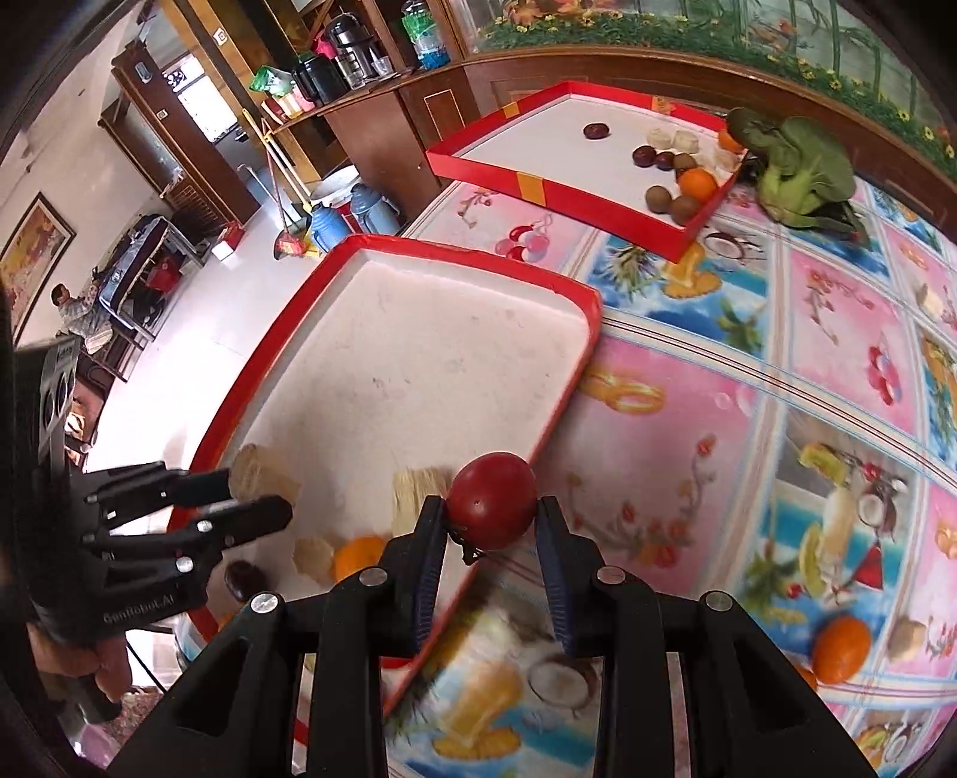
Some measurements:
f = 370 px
Q: Can you confirm whether the red tomato @ <493, 492> is narrower than 5 cm?
A: Yes
B: No
A: A
Q: As the camera sees it, how much left or right, up or down, and forward or back does the orange @ <360, 552> need to travel to get to the red tomato @ <493, 492>?
A: left: 6.1 cm, down: 4.1 cm and back: 4.5 cm
B: right: 6.1 cm, down: 4.1 cm and back: 4.5 cm
C: left: 6.1 cm, up: 4.1 cm and back: 4.5 cm
D: right: 6.1 cm, up: 4.1 cm and back: 4.5 cm
A: D
